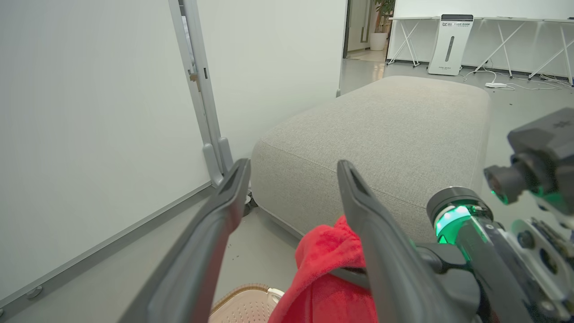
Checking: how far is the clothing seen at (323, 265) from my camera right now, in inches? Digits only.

4.3

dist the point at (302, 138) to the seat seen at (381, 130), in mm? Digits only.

203

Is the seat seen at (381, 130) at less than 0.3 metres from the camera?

No.

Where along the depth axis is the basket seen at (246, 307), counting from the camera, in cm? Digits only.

45.8

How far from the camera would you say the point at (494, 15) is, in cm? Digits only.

260.8

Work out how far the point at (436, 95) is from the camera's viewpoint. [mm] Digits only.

838

